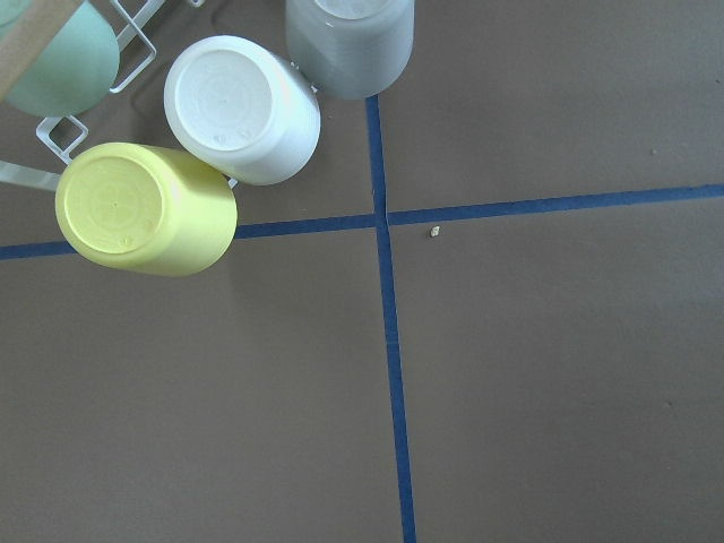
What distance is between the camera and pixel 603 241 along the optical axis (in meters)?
0.392

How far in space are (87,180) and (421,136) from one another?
9.22 inches

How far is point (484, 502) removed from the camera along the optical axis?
0.400m

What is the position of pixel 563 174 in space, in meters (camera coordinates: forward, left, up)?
(0.389, -0.149, 0.074)

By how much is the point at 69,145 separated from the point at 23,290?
11.3 centimetres

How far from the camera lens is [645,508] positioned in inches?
15.78

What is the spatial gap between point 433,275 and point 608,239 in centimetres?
13.2

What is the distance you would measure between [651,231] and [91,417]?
0.442 metres

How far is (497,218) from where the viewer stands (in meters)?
0.390

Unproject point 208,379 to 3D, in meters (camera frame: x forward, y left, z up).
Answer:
(0.395, 0.115, -0.079)

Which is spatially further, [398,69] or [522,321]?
[522,321]

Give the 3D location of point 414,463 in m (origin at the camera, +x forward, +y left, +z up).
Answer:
(0.399, -0.039, -0.143)

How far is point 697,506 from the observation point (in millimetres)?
401

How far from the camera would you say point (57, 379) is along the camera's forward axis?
39.4 cm

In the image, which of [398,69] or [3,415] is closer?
[398,69]

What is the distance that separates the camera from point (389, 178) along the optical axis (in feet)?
1.274

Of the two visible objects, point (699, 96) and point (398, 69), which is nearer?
point (398, 69)

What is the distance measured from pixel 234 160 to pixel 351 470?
261 mm

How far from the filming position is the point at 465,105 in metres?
0.386

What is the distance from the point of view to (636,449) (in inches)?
15.69

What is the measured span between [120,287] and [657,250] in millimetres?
401
